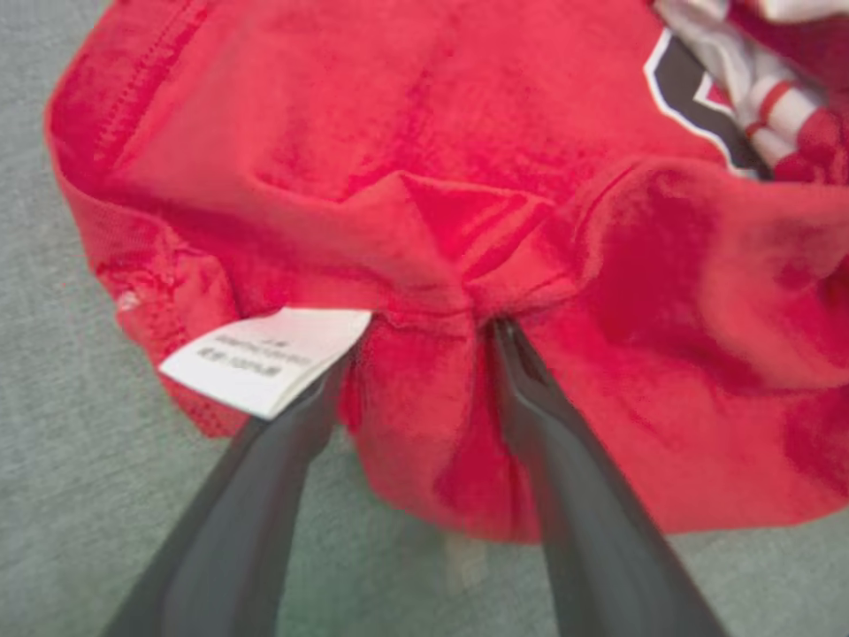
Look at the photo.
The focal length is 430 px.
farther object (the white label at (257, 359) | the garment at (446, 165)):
garment
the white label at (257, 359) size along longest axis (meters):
0.04
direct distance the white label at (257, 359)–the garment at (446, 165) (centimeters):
6
